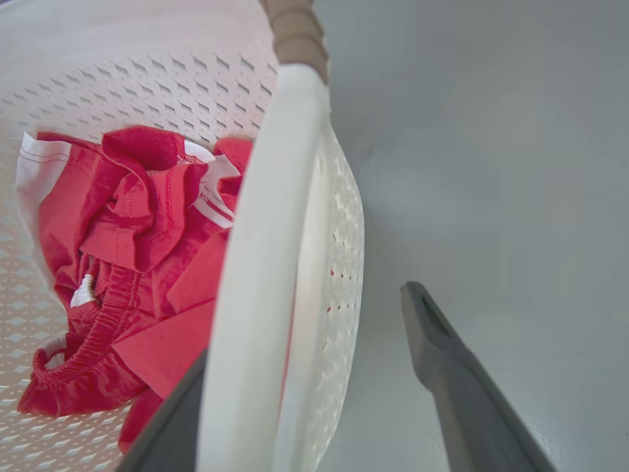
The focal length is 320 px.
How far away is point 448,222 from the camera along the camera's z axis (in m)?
0.188

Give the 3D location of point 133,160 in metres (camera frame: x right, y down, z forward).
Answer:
(-0.124, -0.052, 0.231)

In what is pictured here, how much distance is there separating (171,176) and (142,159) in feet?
0.161

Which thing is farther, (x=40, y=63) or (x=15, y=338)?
(x=15, y=338)

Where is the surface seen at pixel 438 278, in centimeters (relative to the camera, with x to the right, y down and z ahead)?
(7.4, 2.5, 18.5)

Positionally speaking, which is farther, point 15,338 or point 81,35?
point 15,338

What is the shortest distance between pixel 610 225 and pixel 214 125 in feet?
0.749

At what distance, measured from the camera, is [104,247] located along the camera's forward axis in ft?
0.717

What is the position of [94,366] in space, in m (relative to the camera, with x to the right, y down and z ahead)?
(-0.151, 0.089, 0.218)

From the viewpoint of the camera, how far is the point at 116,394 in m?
0.225

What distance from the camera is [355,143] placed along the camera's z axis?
8.71 inches

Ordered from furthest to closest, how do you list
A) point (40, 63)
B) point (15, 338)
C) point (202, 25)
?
point (15, 338) → point (40, 63) → point (202, 25)

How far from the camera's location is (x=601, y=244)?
0.155 meters

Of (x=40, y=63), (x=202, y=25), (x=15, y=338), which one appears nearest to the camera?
(x=202, y=25)

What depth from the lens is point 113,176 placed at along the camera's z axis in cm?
22.8

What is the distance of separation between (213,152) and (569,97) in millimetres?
219

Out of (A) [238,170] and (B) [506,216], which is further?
(A) [238,170]

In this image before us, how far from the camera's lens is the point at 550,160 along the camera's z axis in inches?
6.73

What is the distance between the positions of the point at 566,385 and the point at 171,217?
0.250 metres

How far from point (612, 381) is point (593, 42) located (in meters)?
0.182

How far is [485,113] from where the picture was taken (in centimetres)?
18.9

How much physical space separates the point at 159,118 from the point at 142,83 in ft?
0.107

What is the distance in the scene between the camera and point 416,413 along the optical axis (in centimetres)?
17.9
